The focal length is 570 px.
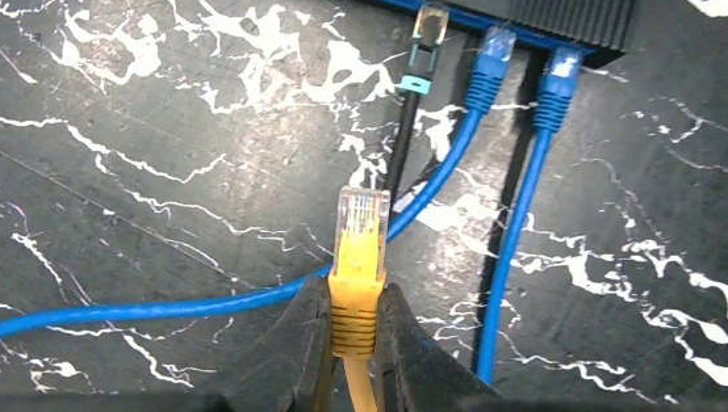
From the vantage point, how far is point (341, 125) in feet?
0.793

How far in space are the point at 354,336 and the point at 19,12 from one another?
200 millimetres

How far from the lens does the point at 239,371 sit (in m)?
0.086

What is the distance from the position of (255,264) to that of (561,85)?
14.6cm

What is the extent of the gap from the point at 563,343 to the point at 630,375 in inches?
1.41

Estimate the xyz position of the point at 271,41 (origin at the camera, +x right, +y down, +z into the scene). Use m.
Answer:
(-0.039, -0.069, 0.238)

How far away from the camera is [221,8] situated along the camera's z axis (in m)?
0.236

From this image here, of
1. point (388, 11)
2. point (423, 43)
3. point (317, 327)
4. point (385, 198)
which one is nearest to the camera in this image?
point (317, 327)

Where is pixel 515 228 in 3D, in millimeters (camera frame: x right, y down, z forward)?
(63, 10, 236)

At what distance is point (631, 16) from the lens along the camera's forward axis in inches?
8.77

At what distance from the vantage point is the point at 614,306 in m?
0.254

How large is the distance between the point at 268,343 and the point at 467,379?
0.035m

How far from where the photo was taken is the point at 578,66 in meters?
0.231

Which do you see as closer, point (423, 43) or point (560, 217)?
point (423, 43)

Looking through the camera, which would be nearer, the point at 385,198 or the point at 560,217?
the point at 385,198

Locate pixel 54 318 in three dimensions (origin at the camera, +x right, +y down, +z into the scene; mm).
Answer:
(-117, 42, 211)

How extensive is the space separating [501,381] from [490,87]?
128mm

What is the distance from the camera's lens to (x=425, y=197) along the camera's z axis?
231 millimetres

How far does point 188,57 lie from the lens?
23.6 centimetres

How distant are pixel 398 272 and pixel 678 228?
0.129 metres

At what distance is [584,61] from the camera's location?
24.2cm

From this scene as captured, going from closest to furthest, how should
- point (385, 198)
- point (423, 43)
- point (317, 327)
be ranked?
1. point (317, 327)
2. point (385, 198)
3. point (423, 43)

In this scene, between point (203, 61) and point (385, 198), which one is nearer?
point (385, 198)
